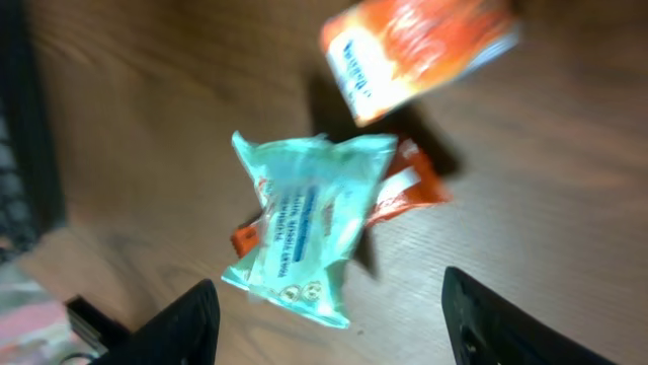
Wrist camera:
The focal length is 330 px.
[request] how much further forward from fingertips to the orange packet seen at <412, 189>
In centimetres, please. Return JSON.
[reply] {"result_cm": 8.8}
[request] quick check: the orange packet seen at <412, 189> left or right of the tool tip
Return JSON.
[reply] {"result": "right"}
